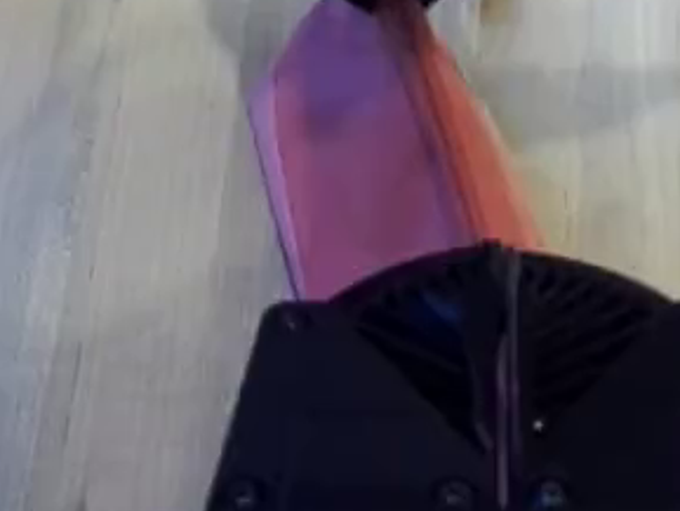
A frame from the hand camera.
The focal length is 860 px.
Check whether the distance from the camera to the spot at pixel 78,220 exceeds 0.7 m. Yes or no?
no

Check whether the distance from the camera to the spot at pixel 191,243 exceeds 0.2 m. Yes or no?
yes

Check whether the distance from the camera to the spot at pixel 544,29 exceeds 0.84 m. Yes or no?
no

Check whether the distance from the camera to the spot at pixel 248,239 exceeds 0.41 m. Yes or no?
no

